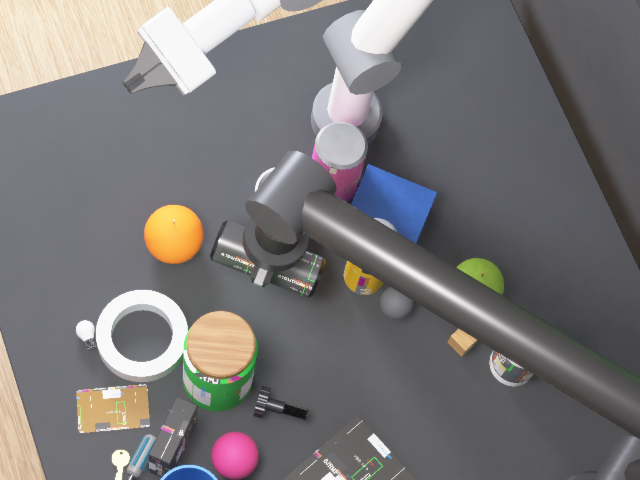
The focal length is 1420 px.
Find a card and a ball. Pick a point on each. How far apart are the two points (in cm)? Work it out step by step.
Card: pixel (113, 408), depth ≈ 173.6 cm
Ball: pixel (395, 304), depth ≈ 178.1 cm
Offset across the image ≈ 36.8 cm
Depth offset = 178.1 - 173.6 = 4.5 cm
Straight-line distance = √(offset across the image² + depth offset²) = √(36.8² + 4.5²) = 37.1 cm
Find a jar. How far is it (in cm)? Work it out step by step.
Pixel: (219, 361)
Edge pixels: (183, 361), (255, 361)
Size in the image = 255 - 183 = 72 px
Physical size ≈ 8.3 cm
Distance = focal length × physical size / size in the image = 1420 × 8.3 / 72 = 163.7 cm
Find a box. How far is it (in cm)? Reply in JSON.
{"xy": [173, 437], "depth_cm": 164.0}
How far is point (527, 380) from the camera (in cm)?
179.0
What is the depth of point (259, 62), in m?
1.94
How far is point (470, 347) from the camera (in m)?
1.80
